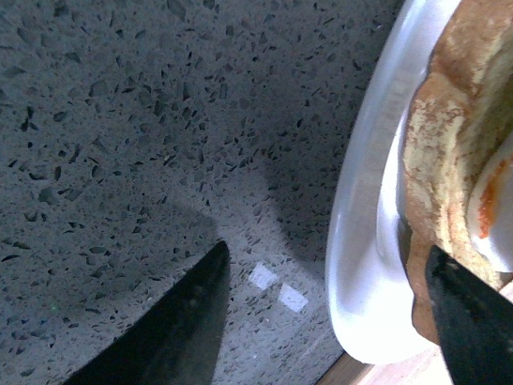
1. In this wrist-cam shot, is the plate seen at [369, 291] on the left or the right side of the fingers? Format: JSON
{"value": "right"}
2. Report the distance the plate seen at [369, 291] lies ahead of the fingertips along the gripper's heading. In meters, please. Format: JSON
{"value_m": 0.008}
